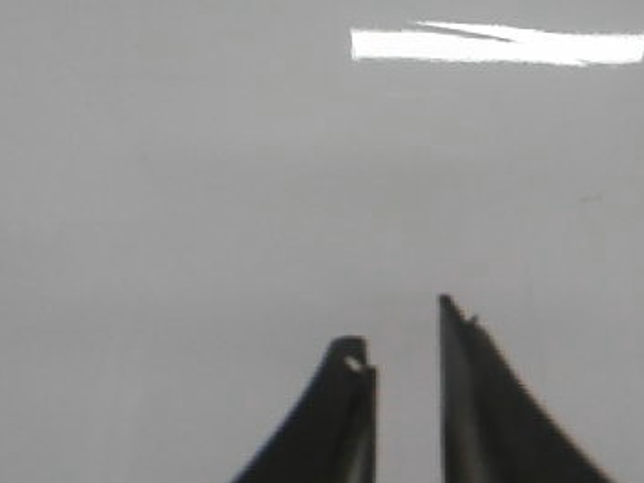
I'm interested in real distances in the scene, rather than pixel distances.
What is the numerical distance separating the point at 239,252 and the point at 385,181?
0.241 feet

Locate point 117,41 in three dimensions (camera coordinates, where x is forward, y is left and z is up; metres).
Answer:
(0.408, 0.092, 0.091)

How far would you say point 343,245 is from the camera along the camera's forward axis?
40.7 cm

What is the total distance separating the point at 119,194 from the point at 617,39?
0.767ft

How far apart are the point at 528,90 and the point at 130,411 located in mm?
231

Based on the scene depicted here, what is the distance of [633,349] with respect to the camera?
398 mm

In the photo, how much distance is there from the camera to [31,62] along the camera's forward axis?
1.357 ft

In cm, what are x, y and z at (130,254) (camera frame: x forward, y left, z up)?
(41.9, 8.6, -0.5)

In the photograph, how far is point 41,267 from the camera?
1.393 feet

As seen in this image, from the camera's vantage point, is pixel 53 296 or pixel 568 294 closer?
pixel 568 294

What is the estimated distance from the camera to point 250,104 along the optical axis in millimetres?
405

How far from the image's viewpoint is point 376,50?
15.57 inches

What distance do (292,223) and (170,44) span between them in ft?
0.320

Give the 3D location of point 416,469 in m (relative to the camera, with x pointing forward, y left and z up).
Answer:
(0.417, -0.043, -0.102)

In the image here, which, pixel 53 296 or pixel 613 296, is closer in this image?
pixel 613 296

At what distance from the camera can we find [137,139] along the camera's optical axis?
1.353ft

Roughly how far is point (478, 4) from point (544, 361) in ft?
0.533

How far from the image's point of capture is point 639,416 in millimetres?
401

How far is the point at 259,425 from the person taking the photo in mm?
422

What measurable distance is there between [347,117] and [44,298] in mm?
160
